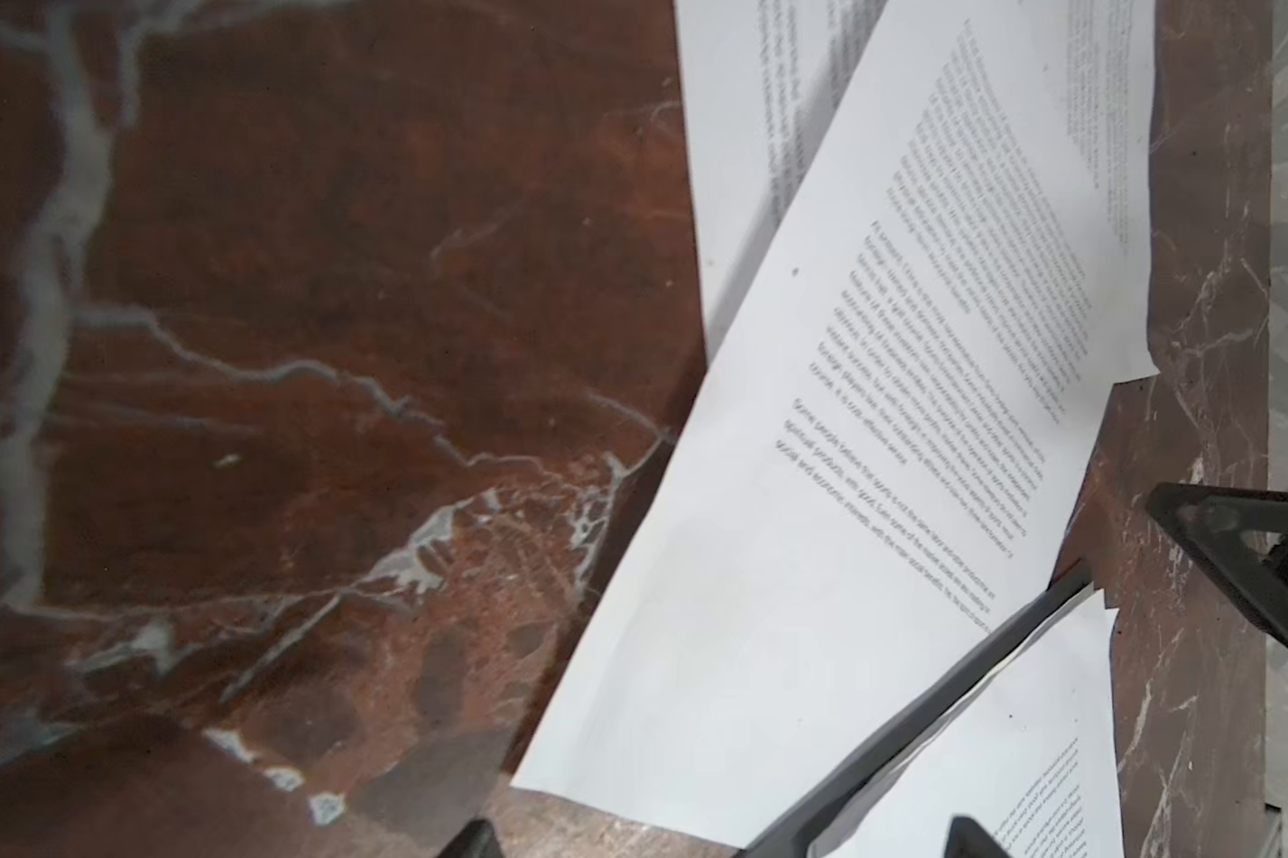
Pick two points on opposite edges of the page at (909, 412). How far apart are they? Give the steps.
True span ≈ 29.8 cm
Edge pixels: (705, 836), (1055, 111)
Apparent span = sqrt((1055 - 705)^2 + (836 - 111)^2) = 805 px
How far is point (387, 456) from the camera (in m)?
0.117
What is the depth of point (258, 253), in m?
0.103
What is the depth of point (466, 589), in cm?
12.7
